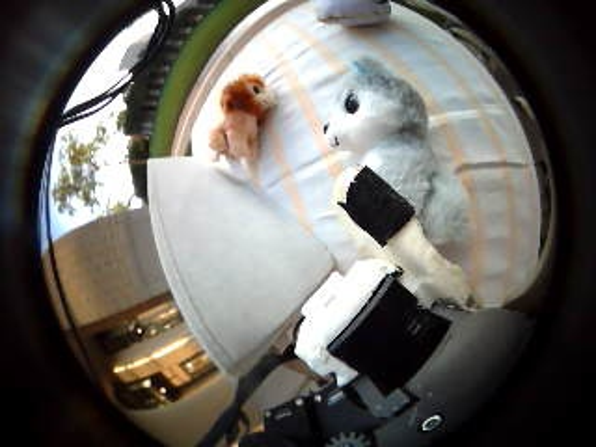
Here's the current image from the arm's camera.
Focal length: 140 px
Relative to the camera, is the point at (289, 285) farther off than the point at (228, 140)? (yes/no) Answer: No.
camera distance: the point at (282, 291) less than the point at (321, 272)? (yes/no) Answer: Yes.
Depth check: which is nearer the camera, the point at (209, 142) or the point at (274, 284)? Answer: I'd say the point at (274, 284).
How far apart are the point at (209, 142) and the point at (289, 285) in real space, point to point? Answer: Best guess: 0.199 metres.
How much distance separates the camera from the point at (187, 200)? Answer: Around 0.130 metres.
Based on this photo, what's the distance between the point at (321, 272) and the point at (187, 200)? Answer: Estimated: 0.165 metres.
